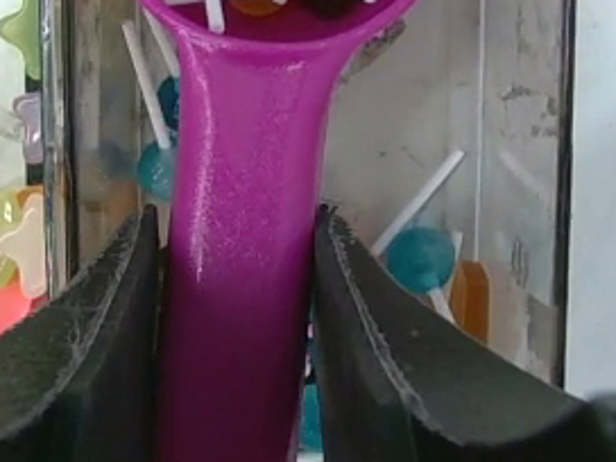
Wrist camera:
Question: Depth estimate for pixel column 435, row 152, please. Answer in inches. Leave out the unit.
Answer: 7.8

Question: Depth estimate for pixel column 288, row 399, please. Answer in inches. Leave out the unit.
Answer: 5.1

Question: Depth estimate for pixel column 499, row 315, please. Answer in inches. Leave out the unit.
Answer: 7.9

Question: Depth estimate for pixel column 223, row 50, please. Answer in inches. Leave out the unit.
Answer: 5.0

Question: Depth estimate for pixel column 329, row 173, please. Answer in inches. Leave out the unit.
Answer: 7.7

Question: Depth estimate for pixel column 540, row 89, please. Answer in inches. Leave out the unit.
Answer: 7.7

